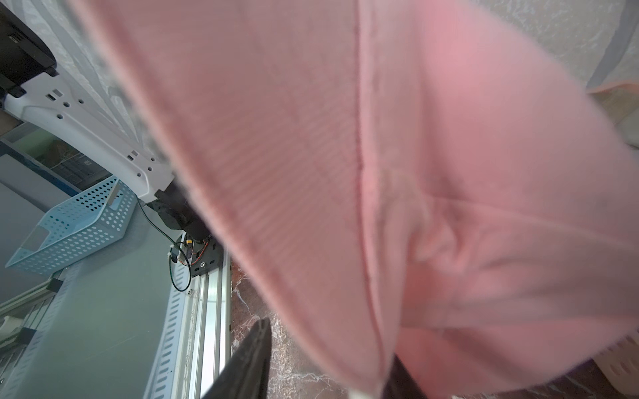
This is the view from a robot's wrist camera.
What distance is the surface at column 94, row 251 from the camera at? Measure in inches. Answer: 25.1in
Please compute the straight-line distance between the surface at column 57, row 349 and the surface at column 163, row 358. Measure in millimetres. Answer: 310mm
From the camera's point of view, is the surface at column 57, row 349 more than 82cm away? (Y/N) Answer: N
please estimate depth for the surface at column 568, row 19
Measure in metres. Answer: 0.404m
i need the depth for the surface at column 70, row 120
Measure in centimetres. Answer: 29.7cm
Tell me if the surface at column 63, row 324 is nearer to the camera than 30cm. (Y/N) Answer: N
